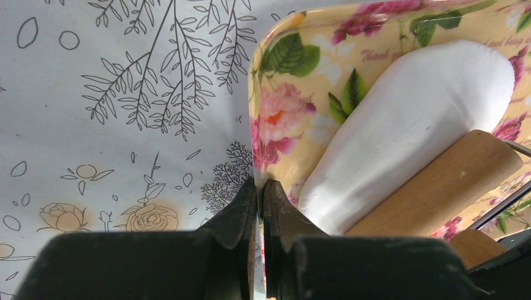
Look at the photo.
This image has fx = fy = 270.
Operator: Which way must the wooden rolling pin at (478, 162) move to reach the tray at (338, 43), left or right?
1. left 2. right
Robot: 1.
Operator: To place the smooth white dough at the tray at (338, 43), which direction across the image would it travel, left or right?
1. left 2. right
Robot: 1.
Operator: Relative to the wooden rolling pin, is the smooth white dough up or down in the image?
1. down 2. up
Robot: 2.
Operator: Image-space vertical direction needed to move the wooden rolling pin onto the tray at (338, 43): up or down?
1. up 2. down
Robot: 1.
